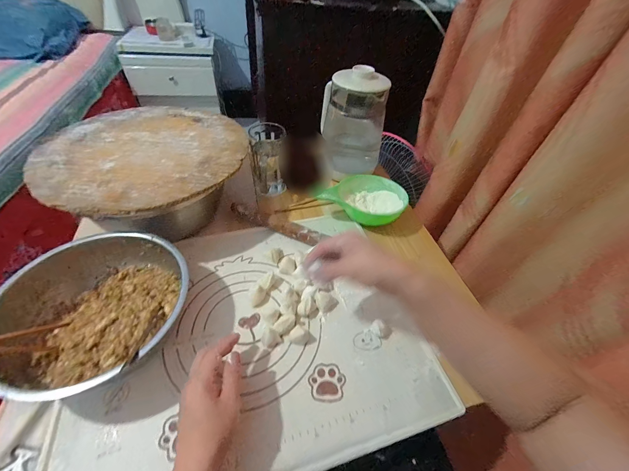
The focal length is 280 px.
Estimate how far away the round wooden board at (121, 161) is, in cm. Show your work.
Opposite edges: (26, 186), (246, 133)
Physical size ≈ 42.5 cm
Size in pixels = sqrt((246 - 26)^2 + (186 - 133)^2) = 226 px
Distance = focal length * physical size / size in pixels = 280 * 42.5 / 226 = 52.7 cm
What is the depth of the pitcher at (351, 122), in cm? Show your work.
Opposite edges: (360, 64), (340, 180)
Physical size ≈ 27.3 cm
Size in pixels = sqrt((360 - 340)^2 + (180 - 64)^2) = 118 px
Distance = focal length * physical size / size in pixels = 280 * 27.3 / 118 = 64.8 cm
